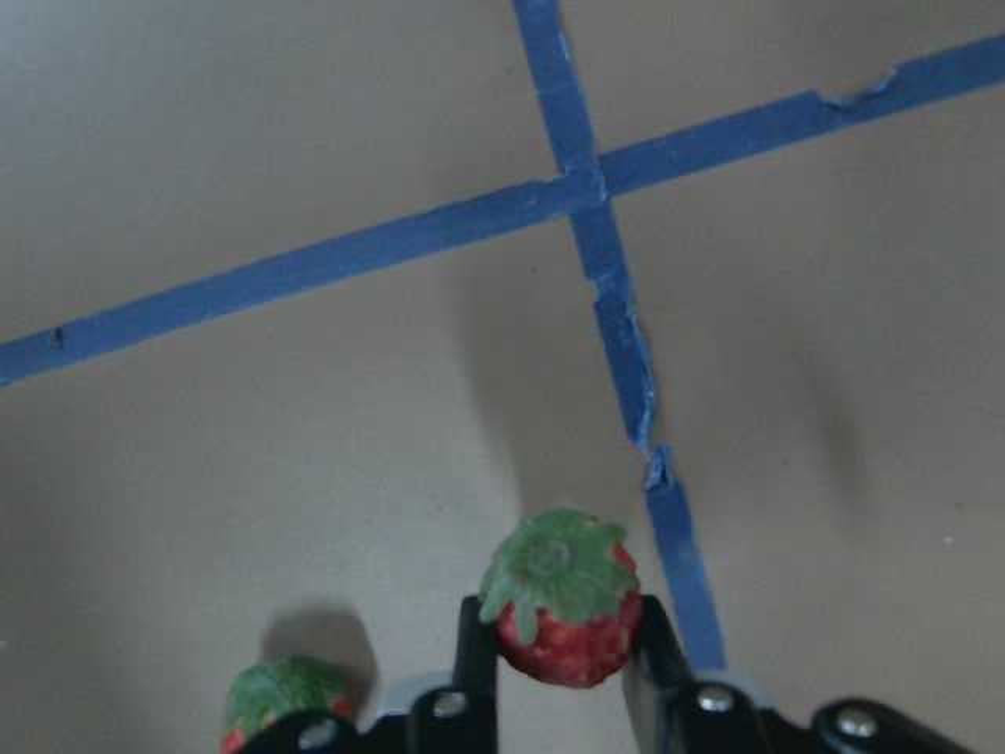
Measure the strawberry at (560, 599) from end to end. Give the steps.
Actual size ≈ 3.3 cm
Edges: (535, 677), (589, 516)
Size in the image = √((589 − 535)² + (677 − 516)²) = 170 px
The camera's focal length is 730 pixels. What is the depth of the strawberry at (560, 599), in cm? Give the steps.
Distance = focal length × actual size / size in the image = 730 × 3.3 / 170 = 14.2 cm
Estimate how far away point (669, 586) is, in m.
0.177
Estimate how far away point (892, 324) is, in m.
0.164
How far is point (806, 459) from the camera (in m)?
0.170
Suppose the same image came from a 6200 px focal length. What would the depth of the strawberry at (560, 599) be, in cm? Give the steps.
Distance = focal length × actual size / size in the image = 6200 × 3.3 / 170 = 120.4 cm
